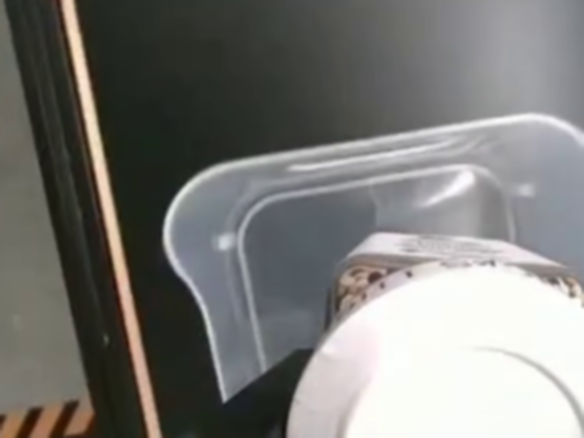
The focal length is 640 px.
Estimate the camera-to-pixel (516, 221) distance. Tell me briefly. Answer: About 10.9 inches from the camera.
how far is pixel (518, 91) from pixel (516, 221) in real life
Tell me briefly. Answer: Roughly 2.3 inches.
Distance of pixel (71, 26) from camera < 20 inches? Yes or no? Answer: yes
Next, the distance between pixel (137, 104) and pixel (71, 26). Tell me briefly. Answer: Close to 1.6 inches.
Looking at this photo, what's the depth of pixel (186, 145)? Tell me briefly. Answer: Looks like 11.3 inches.
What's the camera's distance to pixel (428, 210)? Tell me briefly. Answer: The depth is 11.0 inches.
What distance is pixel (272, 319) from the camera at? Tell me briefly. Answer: 11.2 inches or so.
